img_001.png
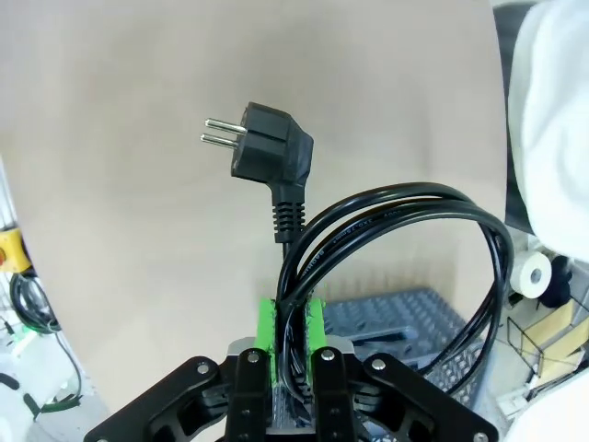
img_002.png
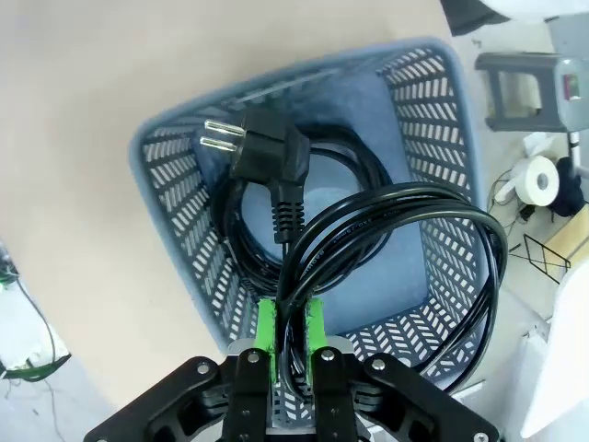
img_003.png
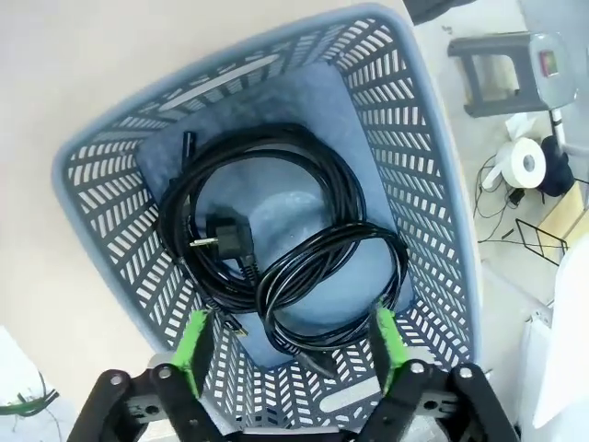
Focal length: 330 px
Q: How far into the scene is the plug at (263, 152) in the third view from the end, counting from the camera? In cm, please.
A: approx. 13.7 centimetres
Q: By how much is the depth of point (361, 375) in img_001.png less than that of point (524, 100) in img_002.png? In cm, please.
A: 99.5 centimetres
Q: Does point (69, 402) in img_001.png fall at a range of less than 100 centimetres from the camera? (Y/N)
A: Y
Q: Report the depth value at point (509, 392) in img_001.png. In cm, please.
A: approx. 171.5 centimetres
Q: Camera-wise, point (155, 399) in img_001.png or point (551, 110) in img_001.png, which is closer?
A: point (155, 399) in img_001.png
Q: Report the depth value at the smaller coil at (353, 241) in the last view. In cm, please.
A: approx. 29.0 centimetres
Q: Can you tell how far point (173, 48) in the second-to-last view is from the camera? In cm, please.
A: approx. 27.1 centimetres
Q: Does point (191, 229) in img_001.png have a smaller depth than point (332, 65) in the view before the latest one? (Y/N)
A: N
